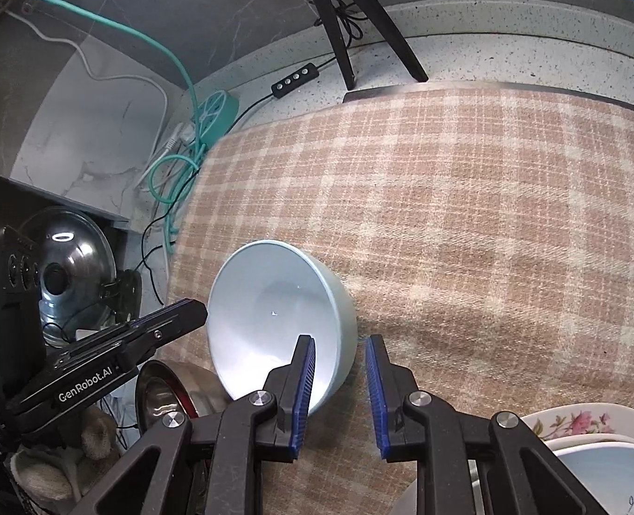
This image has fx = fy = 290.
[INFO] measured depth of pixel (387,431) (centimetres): 6.8
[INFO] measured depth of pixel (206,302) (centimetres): 28.9
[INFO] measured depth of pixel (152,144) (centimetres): 47.2
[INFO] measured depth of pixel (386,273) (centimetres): 18.8
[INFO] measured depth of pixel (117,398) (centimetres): 47.4
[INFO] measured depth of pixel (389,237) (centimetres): 19.3
